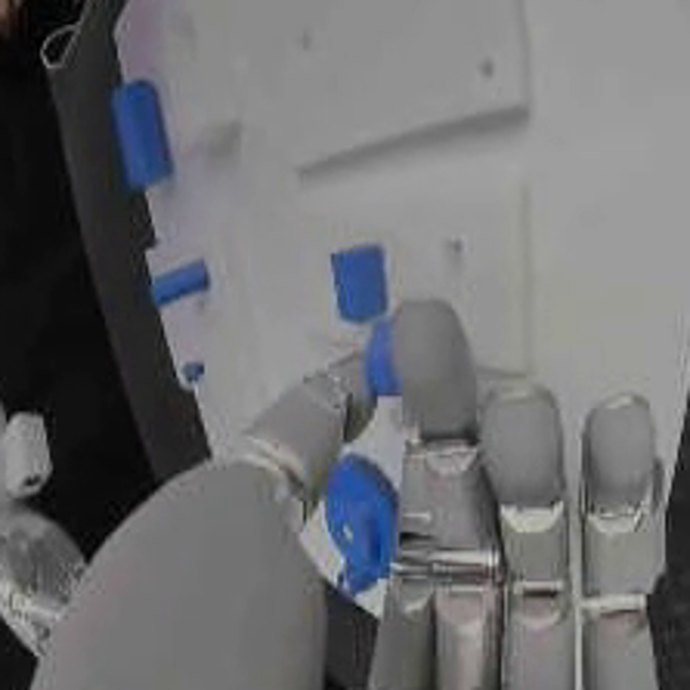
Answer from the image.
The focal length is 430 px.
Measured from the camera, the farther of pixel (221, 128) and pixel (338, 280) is pixel (221, 128).
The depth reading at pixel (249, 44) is 193 mm.
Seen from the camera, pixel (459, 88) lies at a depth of 122 mm.
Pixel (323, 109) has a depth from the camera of 165 mm.
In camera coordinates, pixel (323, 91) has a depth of 162 mm.
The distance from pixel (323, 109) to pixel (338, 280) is 59 mm.
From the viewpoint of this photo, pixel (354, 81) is 150 mm away.
